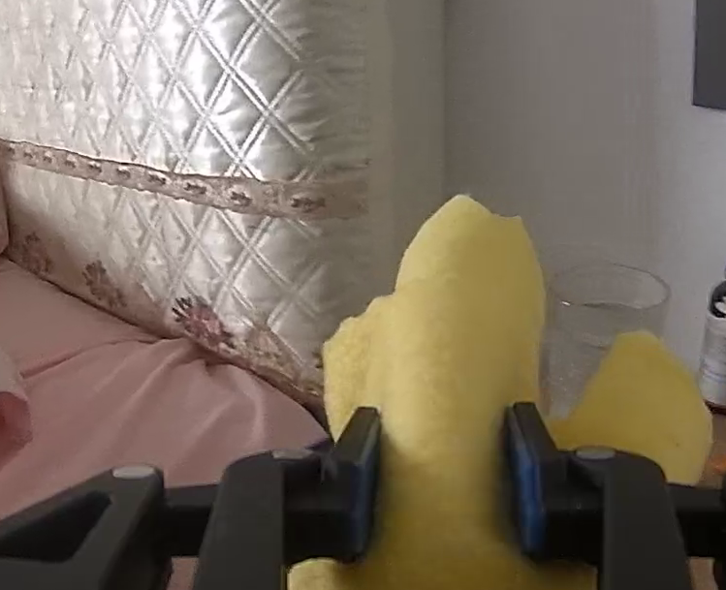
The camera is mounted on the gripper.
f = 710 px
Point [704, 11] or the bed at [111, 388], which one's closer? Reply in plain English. Point [704, 11].
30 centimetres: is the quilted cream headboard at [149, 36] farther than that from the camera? Yes.
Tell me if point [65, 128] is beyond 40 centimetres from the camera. Yes.
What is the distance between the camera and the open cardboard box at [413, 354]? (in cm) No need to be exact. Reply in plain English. This photo doesn't show any open cardboard box.
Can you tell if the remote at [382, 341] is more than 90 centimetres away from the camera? I don't see any remote in this image.
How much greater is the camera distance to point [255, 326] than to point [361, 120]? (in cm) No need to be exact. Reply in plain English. Approximately 9 centimetres.
